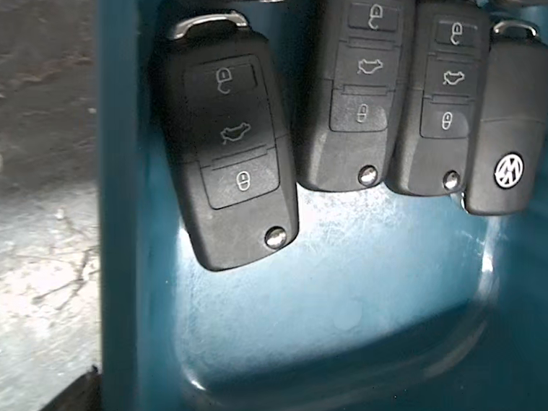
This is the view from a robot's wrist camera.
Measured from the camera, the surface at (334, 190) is 15.2 centimetres away.
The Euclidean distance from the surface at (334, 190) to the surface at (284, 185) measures 1.8 centimetres.
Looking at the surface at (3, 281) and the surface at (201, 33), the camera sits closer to the surface at (201, 33).
